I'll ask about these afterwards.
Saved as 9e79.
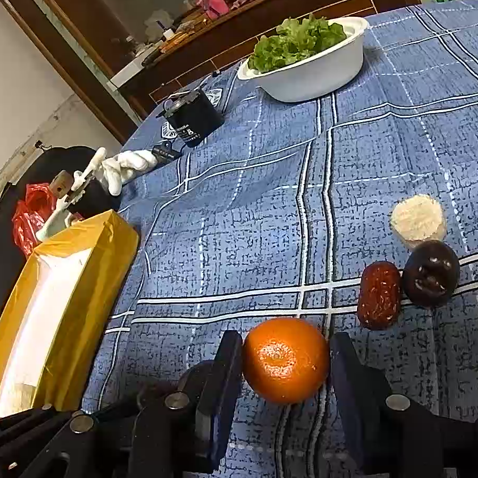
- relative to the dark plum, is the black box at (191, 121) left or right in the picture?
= left
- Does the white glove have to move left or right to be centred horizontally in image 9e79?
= right
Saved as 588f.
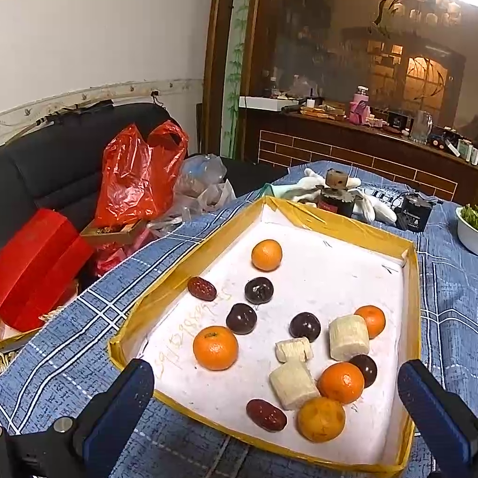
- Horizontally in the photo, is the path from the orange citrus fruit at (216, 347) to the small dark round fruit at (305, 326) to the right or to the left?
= right
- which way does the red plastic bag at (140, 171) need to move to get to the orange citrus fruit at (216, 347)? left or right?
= right
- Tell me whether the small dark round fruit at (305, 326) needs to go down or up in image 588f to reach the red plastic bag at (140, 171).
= up
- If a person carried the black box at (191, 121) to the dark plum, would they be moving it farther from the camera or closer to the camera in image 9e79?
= closer
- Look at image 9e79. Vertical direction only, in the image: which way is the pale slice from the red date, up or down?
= up
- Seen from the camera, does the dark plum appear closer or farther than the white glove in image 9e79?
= closer
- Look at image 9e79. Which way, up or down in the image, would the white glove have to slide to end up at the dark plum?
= down
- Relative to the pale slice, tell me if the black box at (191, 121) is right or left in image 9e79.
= left
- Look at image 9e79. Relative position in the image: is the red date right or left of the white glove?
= right
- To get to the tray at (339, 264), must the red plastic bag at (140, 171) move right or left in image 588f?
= right
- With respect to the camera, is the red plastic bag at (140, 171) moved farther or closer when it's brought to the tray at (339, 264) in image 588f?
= closer
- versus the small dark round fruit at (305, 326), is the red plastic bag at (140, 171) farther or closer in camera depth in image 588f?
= farther
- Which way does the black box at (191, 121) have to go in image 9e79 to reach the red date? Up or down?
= down
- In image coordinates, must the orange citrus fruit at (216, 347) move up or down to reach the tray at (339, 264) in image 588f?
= up
